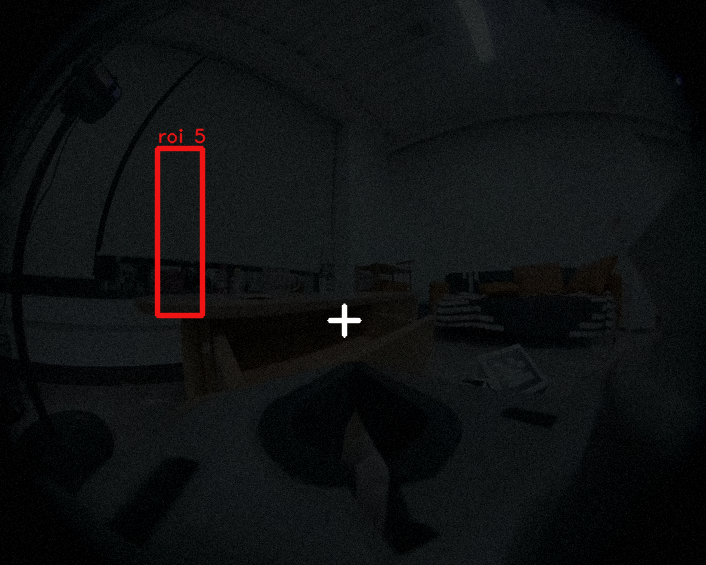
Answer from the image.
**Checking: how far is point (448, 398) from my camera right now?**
0.06 m.

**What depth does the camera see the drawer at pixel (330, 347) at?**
0.34 m.

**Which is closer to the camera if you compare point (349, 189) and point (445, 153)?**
Point (349, 189).

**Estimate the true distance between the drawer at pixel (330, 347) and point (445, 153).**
2.95 m.

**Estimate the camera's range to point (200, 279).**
0.88 m.

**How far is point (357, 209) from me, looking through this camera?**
1.67 m.

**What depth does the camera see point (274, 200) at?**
1.18 m.

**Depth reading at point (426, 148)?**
2.09 m.

